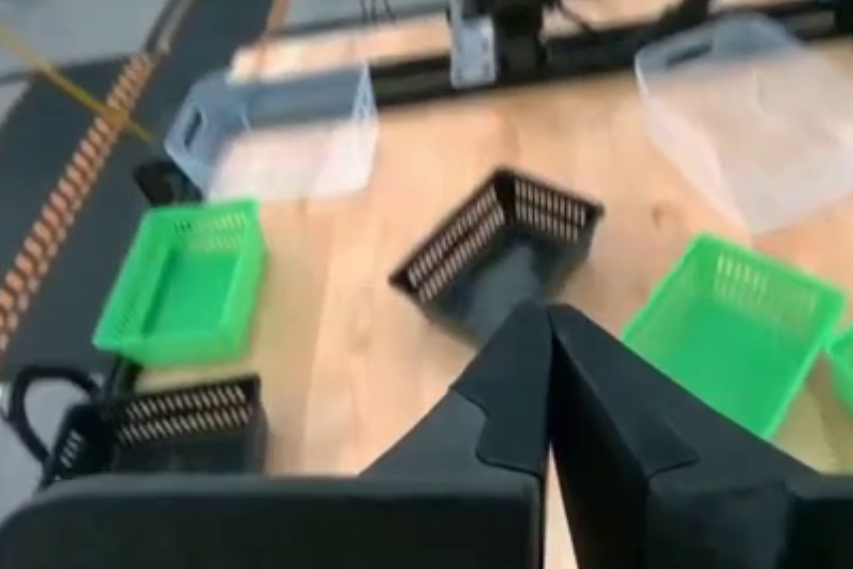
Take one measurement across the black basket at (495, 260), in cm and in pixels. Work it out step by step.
True size ≈ 15.6 cm
Opposite edges: (435, 321), (564, 192)
Apparent size = √((564 - 435)² + (321 - 192)²) = 182 px
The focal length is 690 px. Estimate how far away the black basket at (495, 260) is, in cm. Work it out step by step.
Depth = focal length · true size / apparent size = 690 · 15.6 / 182 = 59.1 cm
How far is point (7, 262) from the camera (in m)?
2.015
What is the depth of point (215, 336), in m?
0.538
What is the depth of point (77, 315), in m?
1.824
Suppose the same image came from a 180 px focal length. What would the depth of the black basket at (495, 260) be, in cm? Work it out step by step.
Depth = focal length · true size / apparent size = 180 · 15.6 / 182 = 15.4 cm
